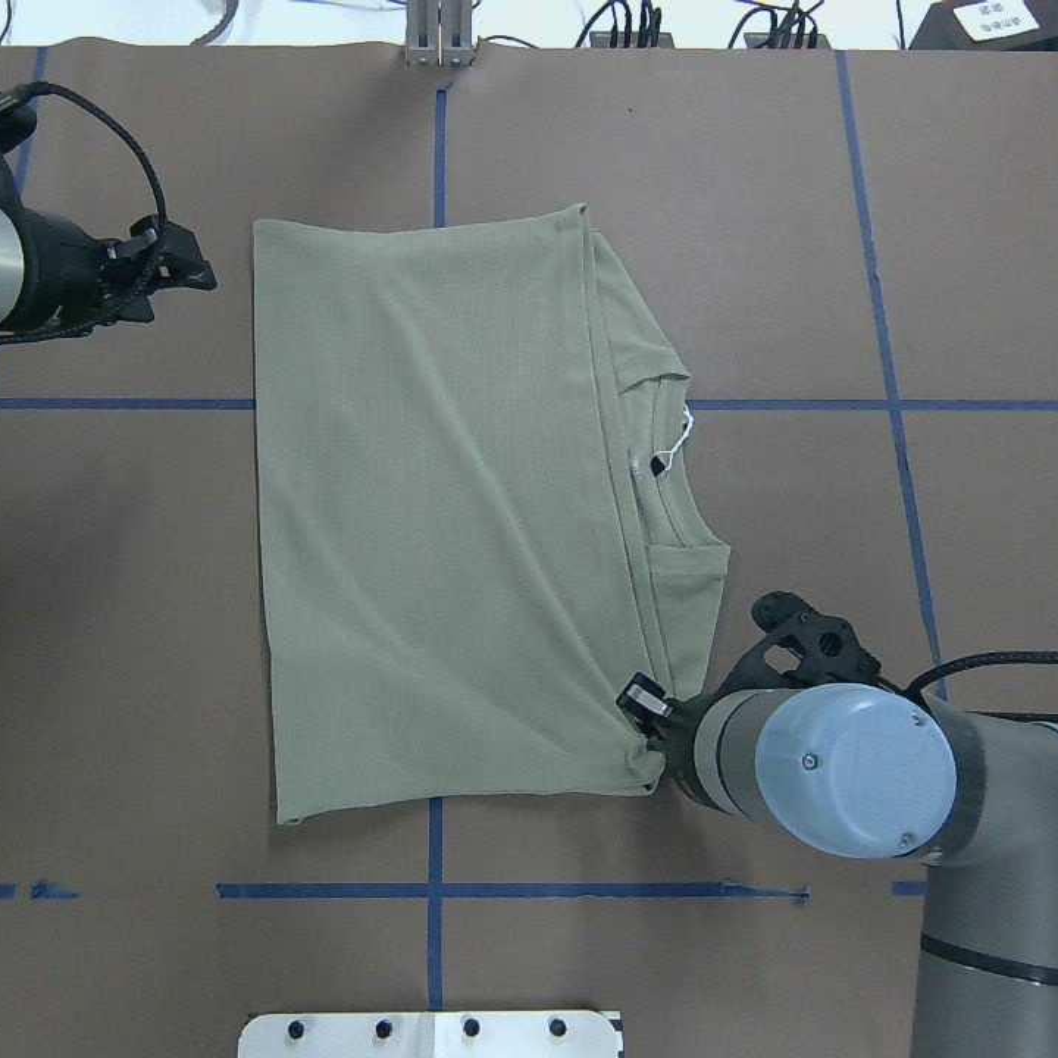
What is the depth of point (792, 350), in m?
0.93
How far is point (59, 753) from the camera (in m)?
0.79
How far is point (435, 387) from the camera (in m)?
0.88
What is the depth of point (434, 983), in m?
0.73
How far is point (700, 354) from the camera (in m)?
0.92
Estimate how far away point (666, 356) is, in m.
0.90
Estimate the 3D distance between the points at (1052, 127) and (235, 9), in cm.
89.0
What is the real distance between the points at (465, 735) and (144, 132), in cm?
65.1
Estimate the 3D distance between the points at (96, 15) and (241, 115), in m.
0.33
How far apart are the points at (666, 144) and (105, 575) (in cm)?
65.9
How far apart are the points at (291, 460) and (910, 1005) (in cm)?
62.4
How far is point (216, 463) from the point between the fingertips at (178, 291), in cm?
16.7
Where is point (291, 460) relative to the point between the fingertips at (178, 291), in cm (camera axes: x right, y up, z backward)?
6.8, -12.0, -9.6
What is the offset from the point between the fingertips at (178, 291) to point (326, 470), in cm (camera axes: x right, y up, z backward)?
9.8, -12.8, -9.9
